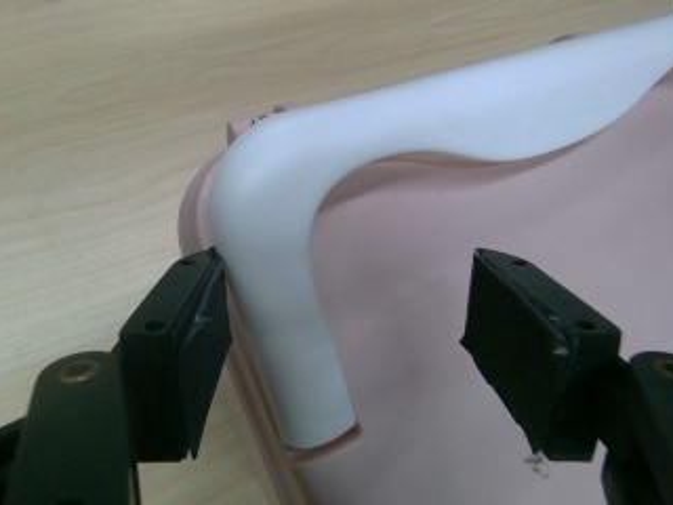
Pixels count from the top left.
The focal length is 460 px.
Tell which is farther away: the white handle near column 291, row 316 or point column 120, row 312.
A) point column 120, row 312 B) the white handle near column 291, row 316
A) point column 120, row 312
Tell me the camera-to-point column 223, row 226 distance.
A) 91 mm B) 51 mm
A) 91 mm
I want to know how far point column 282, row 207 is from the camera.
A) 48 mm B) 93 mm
B) 93 mm
